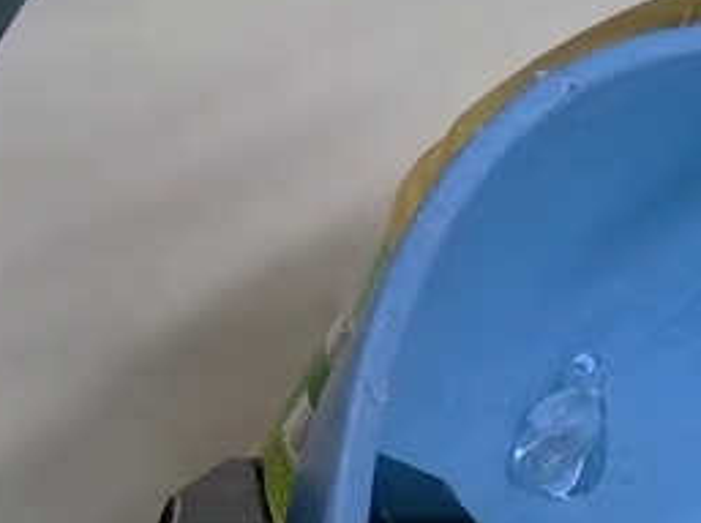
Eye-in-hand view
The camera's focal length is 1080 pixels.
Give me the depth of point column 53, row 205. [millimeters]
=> about 313 millimeters
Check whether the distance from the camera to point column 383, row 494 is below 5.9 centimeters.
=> no
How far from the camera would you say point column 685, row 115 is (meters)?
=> about 0.108 meters
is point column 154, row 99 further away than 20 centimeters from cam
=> yes
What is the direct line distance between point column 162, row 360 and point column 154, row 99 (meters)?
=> about 0.101 meters
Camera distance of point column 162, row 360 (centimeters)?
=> about 29.4 centimeters
